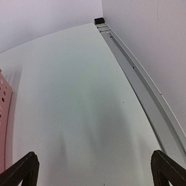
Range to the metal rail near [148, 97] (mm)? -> ~211mm
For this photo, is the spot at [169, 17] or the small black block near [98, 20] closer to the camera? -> The spot at [169, 17]
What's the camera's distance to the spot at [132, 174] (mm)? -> ~130mm
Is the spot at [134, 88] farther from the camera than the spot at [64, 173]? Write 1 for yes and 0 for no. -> 1
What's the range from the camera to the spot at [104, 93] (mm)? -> ~208mm
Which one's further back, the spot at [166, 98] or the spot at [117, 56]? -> The spot at [117, 56]
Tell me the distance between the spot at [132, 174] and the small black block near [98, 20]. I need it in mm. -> ~430mm
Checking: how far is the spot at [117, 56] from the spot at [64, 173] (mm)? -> ~240mm
